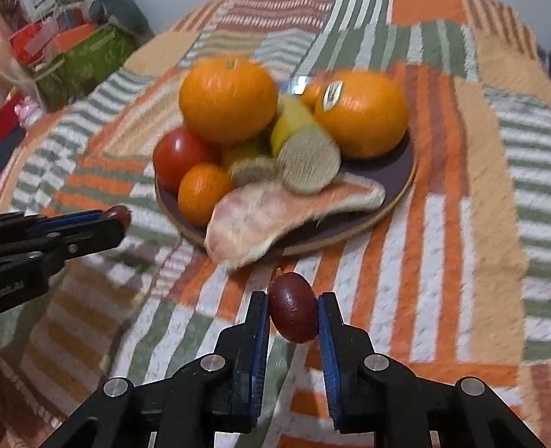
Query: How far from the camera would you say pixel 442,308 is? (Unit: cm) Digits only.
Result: 15
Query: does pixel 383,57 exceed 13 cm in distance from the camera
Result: Yes
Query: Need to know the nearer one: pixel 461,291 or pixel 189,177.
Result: pixel 461,291
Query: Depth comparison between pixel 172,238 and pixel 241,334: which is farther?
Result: pixel 172,238
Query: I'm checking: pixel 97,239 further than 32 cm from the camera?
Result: No
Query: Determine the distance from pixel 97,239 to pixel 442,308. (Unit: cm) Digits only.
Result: 19
